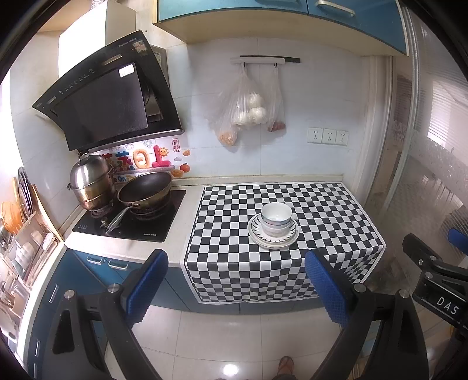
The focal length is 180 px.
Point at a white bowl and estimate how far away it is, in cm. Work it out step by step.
Position in the image: (275, 212)
Edge pixels: (261, 213), (292, 213)
Span in the image = 292 - 261 = 31 px
Physical span ~ 11.3 cm
Distance from the camera = focal length * physical span / span in the image = 180 * 11.3 / 31 = 65.6 cm
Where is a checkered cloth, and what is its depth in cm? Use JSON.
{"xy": [225, 267], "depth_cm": 60.7}
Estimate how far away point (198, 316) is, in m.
1.055
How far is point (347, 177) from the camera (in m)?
0.967
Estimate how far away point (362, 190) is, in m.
0.863
